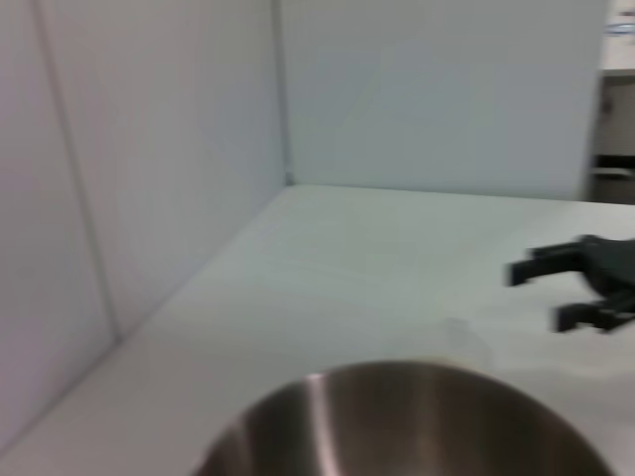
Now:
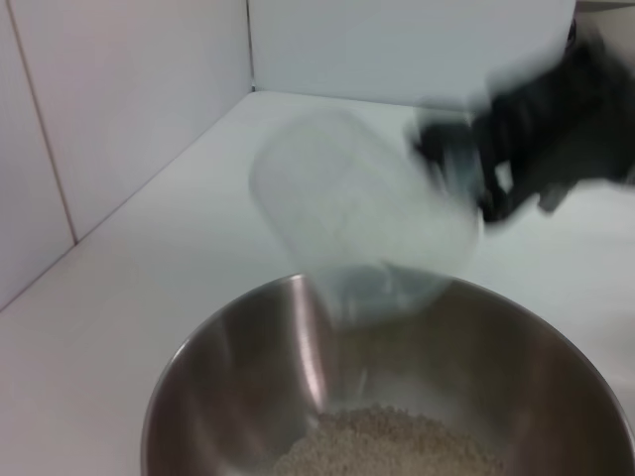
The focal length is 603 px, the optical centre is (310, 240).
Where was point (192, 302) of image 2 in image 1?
[247, 404]
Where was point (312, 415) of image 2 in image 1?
out of view
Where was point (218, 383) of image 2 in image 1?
out of view
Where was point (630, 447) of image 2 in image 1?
out of view
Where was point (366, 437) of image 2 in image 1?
out of view
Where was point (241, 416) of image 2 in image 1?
out of view
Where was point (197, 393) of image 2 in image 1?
out of view
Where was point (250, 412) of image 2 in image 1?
out of view
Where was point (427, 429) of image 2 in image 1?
out of view
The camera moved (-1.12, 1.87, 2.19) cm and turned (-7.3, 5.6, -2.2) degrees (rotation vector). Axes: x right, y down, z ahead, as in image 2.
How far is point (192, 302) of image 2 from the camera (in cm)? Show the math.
Match in image 1: (247, 404)
Lens distortion: small
Corrected for the turn = (247, 404) rotated by (7.3, -5.6, 2.2) degrees = (184, 322)
Shift in y = 322 - 302 = 20 px
Pixels from centre = 322 - 240 = 82 px
Depth = (focal length * move down - pixels from centre * move ahead) / shift = (603 * 1.87 - 82 * 2.19) / 20 = (1127.61 - 179.58) / 20 = 948.03 / 20 = 47.4 cm
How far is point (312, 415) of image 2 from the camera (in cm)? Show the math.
Match in image 1: out of view, so can't triangulate
Depth: about 37.6 cm
